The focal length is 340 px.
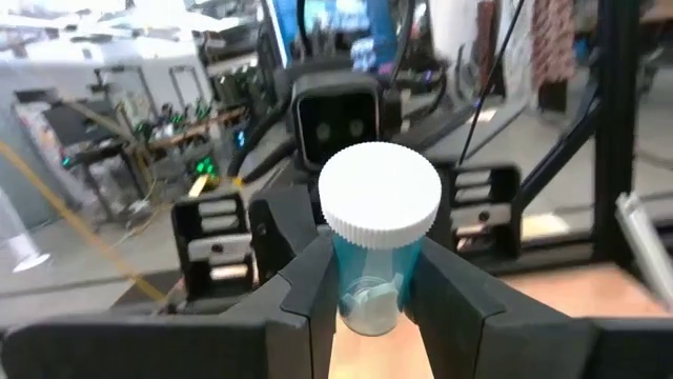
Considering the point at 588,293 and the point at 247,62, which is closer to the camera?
the point at 588,293

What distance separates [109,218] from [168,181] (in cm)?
77.0

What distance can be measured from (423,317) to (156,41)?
5.664 m

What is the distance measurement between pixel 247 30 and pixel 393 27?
414.2 cm

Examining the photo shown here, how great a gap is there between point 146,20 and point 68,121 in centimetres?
188.8

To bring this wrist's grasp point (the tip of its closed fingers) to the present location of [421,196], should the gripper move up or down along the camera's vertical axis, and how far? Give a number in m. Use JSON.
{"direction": "up", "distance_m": 0.018}

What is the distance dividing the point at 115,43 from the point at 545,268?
5.595 m

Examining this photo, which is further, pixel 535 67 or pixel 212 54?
pixel 212 54

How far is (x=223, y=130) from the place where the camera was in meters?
4.954

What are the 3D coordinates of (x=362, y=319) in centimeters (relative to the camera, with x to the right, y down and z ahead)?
(0.7, 3.8, 10.2)

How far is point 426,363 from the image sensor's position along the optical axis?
402mm

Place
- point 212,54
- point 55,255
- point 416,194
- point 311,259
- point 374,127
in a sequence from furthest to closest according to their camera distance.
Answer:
point 212,54 → point 55,255 → point 374,127 → point 311,259 → point 416,194

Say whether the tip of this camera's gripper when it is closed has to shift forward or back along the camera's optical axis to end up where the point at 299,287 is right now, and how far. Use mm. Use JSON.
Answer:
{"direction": "back", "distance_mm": 40}

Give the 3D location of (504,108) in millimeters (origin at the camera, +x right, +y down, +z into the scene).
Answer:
(619, -315, 1271)

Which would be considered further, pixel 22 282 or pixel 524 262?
pixel 22 282

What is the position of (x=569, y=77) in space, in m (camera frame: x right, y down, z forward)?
(2.550, -1.279, 3.731)

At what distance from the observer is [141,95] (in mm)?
4604

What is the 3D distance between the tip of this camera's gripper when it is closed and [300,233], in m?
0.042

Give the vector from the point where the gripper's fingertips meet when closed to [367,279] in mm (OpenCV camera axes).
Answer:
(-3, 2, -26)

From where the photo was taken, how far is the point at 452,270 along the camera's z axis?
0.255 ft

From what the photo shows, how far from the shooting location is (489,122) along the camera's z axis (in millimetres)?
1123

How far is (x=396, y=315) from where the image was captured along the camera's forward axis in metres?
0.105

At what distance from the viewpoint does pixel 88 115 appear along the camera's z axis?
372.2cm

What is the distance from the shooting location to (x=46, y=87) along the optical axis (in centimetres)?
414.6

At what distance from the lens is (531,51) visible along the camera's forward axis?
395.4 cm

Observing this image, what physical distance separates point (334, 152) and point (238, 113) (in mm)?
5278

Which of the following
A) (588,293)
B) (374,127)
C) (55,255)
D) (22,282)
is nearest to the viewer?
(374,127)
